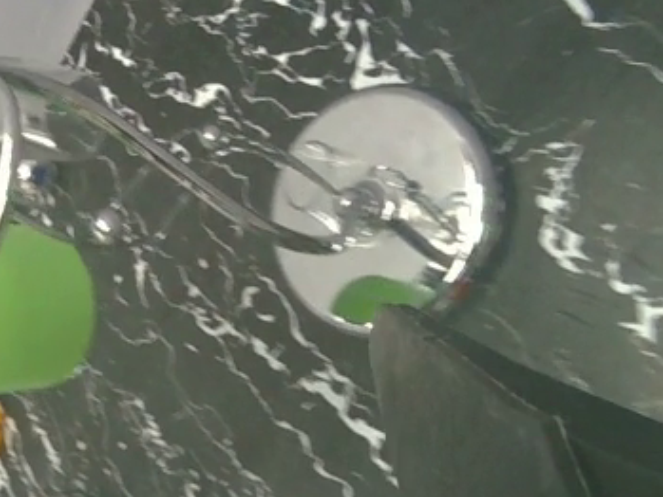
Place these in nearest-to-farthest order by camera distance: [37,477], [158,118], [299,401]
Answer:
[299,401] < [158,118] < [37,477]

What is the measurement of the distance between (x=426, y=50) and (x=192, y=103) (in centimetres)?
17.5

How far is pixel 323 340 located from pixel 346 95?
14.5cm

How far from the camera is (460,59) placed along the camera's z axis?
0.471m

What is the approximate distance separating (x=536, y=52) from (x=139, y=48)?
300mm

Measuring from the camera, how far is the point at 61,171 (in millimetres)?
646

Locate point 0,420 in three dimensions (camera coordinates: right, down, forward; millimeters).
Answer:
(-277, 146, 660)

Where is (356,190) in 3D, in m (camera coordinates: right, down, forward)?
(0.012, -0.033, 0.479)

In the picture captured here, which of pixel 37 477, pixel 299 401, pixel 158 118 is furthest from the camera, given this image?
pixel 37 477

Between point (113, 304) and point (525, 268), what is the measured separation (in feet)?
0.991

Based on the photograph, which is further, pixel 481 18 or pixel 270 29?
pixel 270 29

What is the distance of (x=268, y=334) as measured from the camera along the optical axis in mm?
522

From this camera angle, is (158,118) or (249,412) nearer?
(249,412)

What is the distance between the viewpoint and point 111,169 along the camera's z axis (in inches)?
24.15

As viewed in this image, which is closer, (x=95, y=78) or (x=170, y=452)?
(x=170, y=452)

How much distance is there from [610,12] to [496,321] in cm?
16.1

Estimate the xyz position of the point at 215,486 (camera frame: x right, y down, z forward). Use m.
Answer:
(-0.076, 0.154, 0.533)

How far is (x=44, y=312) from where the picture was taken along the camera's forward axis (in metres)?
0.373

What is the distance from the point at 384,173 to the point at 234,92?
141mm

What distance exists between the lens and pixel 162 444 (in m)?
0.562

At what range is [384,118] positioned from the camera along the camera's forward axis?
47.7cm

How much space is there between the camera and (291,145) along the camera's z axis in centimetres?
52.0

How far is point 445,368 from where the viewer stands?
11.7cm
